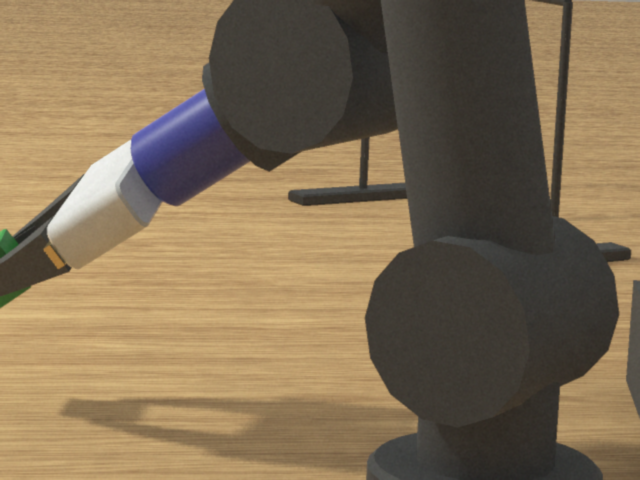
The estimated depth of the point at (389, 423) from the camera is 1.5m.
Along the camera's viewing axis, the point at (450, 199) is 1.2m out.
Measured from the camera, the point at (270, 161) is 1.4m away.
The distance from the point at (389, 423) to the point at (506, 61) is 0.3m.
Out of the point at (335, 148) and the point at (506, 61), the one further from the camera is the point at (335, 148).
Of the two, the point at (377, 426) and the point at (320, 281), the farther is the point at (320, 281).
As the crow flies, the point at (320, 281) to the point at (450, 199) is 0.7m.
